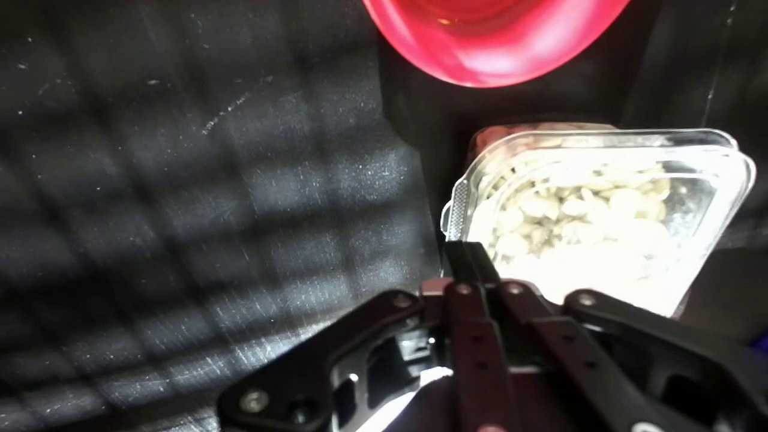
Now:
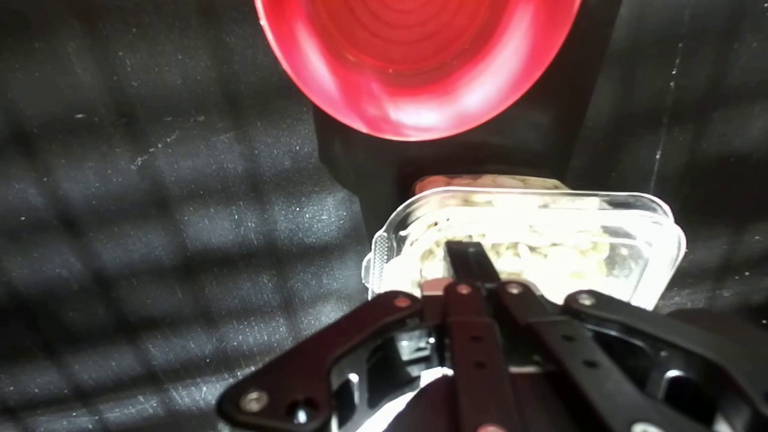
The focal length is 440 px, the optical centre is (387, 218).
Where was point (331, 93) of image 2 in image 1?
[410, 43]
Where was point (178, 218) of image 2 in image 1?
[246, 181]
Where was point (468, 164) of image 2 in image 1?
[526, 113]
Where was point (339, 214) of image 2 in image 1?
[400, 170]
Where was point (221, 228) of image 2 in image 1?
[287, 190]
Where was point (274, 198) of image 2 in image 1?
[338, 157]
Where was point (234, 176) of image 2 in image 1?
[300, 137]
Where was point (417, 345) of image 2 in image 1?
moved
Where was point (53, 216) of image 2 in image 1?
[127, 184]
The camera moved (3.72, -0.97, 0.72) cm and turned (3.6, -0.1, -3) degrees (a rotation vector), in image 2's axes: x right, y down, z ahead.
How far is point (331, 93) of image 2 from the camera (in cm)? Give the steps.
In image 1: (410, 43)
Lens distortion: small
With the camera's turn undone = (410, 43) rotated by (-3.6, 0.1, 3) degrees = (418, 76)
Shift in x = 418 − 331 = 87 px
Pixels from centre = 418 − 387 = 31 px
Depth = (focal length × move right − pixels from centre × move ahead) ÷ shift = (440 × 3.72 − 31 × 0.72) ÷ 87 = (1636.8 − 22.32) ÷ 87 = 1614.48 ÷ 87 = 18.6 cm
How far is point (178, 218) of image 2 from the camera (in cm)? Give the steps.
In image 1: (246, 181)
Lens distortion: small
With the camera's turn undone = (246, 181) rotated by (-3.6, 0.1, 3) degrees = (249, 201)
Shift in x = 249 − 178 = 71 px
Pixels from centre = 249 − 387 = -138 px
Depth = (focal length × move right − pixels from centre × move ahead) ÷ shift = (440 × 3.72 − (-138) × 0.72) ÷ 71 = (1636.8 − (-99.36)) ÷ 71 = 1736.16 ÷ 71 = 24.5 cm
